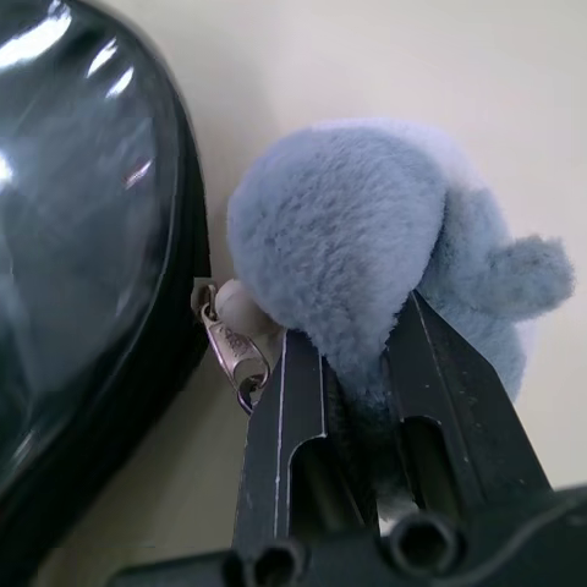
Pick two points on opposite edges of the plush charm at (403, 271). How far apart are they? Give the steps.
Physical size ≈ 6.3 cm
Edges: (268, 151), (521, 377)
Size in pixels = √((521 - 268)² + (377 - 151)²) = 339 px
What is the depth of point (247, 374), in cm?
9.1
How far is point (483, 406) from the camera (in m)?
0.062
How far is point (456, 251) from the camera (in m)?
0.088
